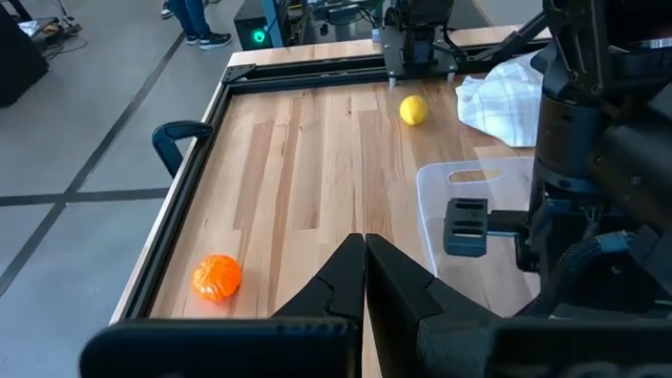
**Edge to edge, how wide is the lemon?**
4.1 cm.

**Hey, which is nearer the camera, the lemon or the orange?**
The orange.

